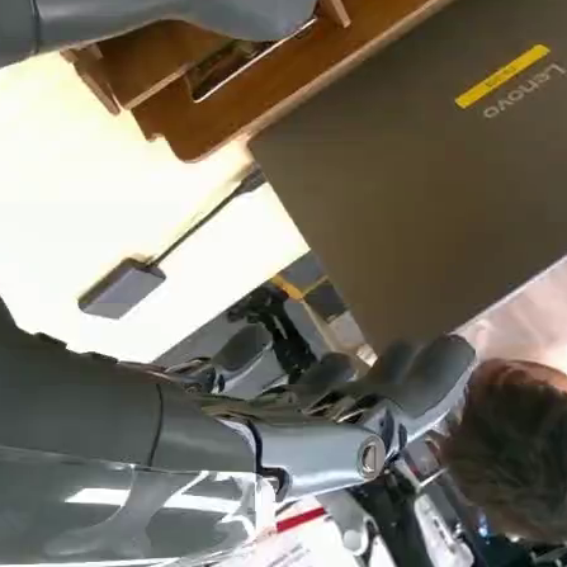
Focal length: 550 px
Along its longest axis, the sensor measures 0.073 m.
The tray @ [216, 85] lies at a distance from the sensor @ [124, 288] of about 0.352 m.
In camera coordinates, the tray has a depth of 0.208 m.
The camera depth at the sensor is 0.513 m.
